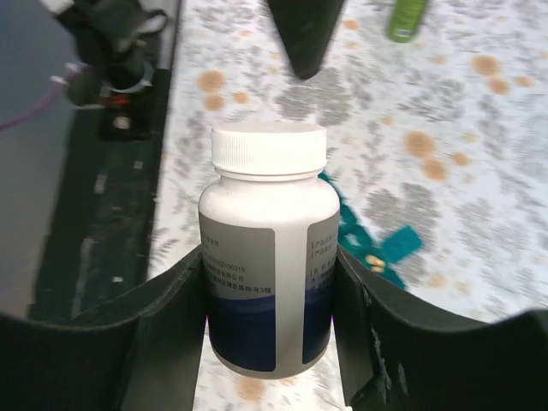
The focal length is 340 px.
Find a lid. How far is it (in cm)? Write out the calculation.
Pixel: (259, 149)
Endpoints: (211, 148), (325, 148)
Size in pixels = 325 - 211 = 114 px
Actual size ~ 3.7 cm
Depth = focal length * actual size / size in pixels = 340 * 3.7 / 114 = 11.0 cm
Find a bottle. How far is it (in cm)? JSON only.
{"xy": [269, 216], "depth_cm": 10.2}
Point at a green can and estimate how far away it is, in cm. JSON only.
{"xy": [408, 13], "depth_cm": 46.5}
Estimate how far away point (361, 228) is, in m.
0.369
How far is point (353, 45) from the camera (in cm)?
50.9
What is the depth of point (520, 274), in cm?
37.0
